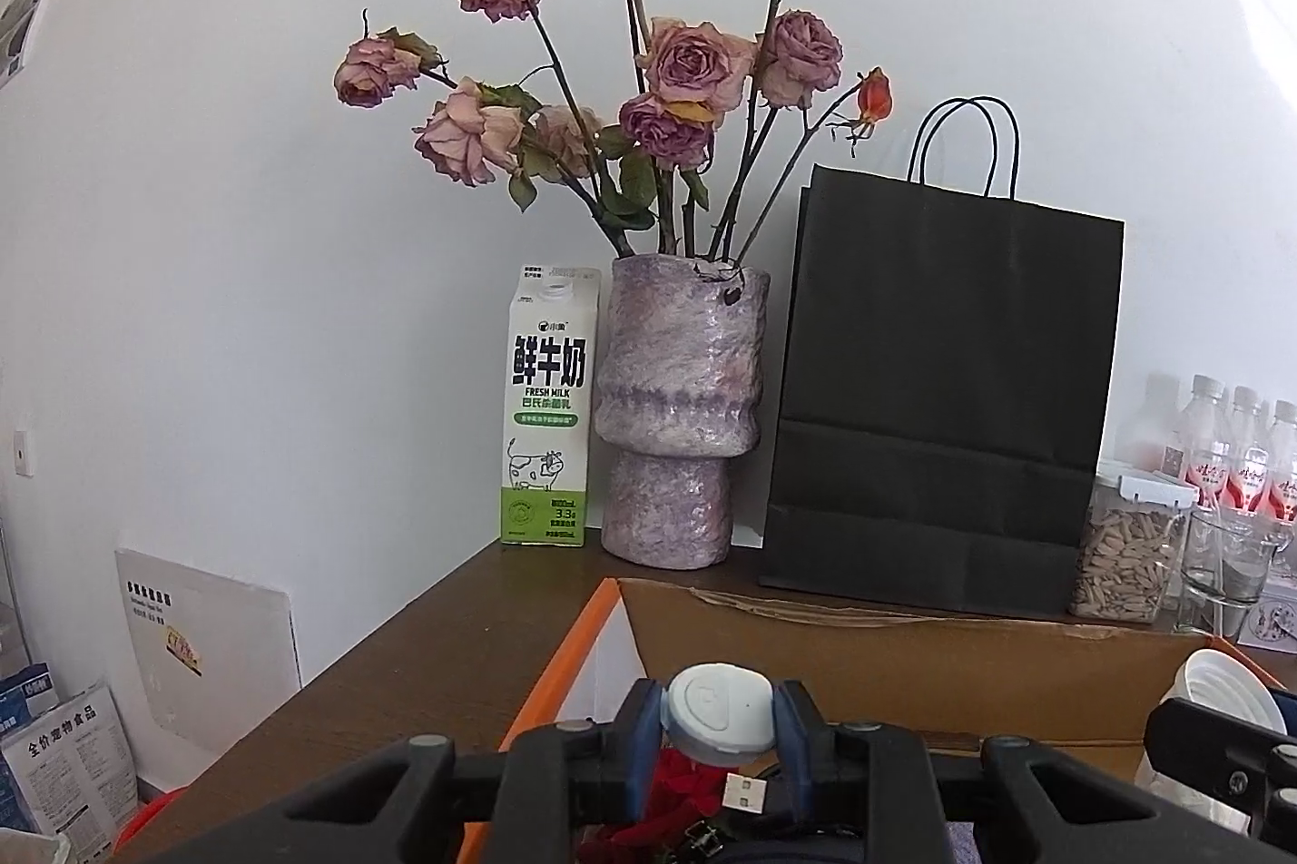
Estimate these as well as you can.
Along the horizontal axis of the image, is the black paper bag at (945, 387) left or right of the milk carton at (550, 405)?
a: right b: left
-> a
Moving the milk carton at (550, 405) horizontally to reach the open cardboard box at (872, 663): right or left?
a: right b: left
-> a
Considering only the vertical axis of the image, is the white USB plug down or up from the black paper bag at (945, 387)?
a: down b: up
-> a
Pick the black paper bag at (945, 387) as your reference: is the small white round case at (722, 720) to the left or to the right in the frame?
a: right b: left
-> b
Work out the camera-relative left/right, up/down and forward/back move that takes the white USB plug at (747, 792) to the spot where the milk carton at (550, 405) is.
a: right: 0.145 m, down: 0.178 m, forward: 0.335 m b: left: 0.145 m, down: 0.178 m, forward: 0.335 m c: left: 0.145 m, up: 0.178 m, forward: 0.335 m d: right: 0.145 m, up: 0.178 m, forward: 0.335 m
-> c
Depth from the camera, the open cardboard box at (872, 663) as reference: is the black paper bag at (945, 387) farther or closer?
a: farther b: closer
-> a
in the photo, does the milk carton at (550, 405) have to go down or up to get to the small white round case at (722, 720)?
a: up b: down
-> b
